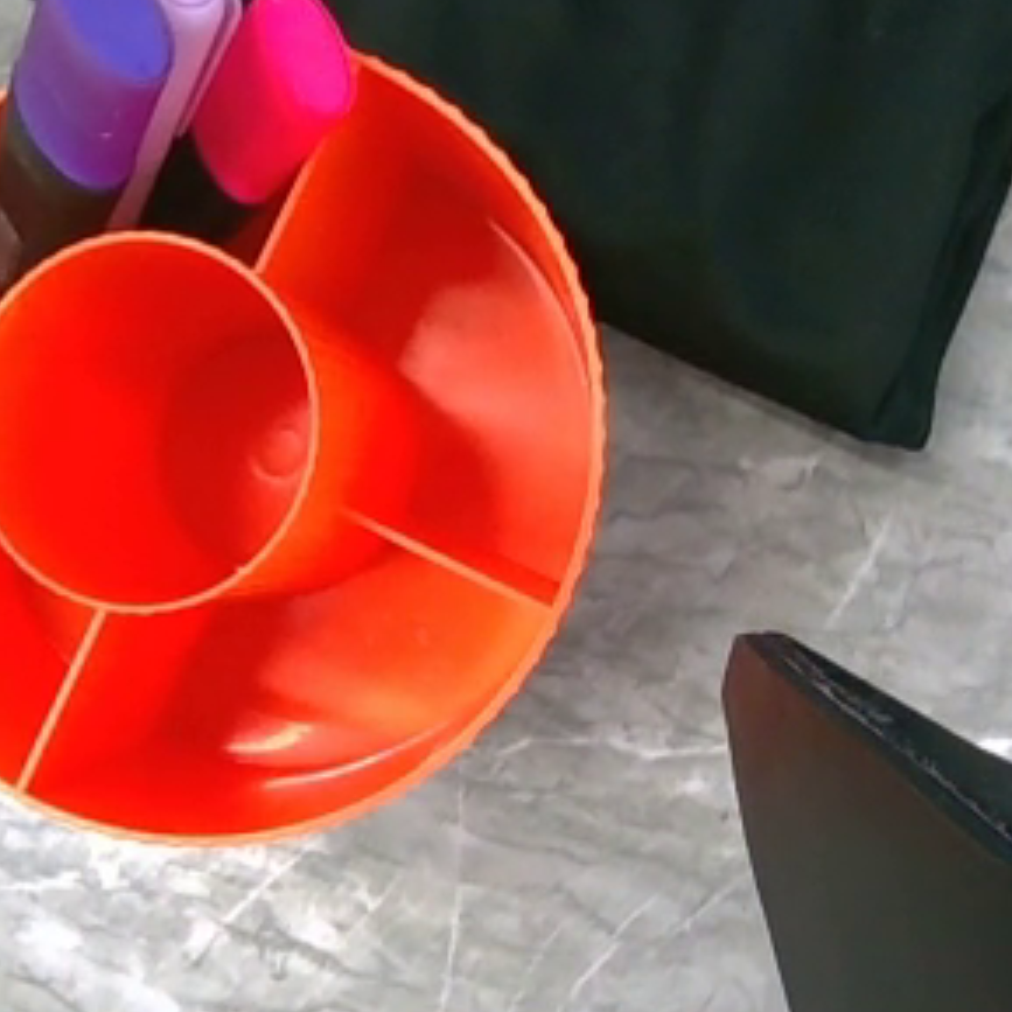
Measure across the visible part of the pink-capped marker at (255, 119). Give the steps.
Physical size ~ 2.1 cm
Edge pixels: (205, 93), (313, 150)
Size in the image = sqrt((313 - 205)**2 + (150 - 93)**2) = 122 px
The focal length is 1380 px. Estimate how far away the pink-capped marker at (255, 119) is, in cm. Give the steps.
Depth = focal length * physical size / size in the image = 1380 * 2.1 / 122 = 23.8 cm
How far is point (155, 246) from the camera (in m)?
0.23
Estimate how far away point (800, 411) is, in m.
0.30
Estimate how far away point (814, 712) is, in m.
0.12
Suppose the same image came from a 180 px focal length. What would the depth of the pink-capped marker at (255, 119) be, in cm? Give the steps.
Depth = focal length * physical size / size in the image = 180 * 2.1 / 122 = 3.1 cm
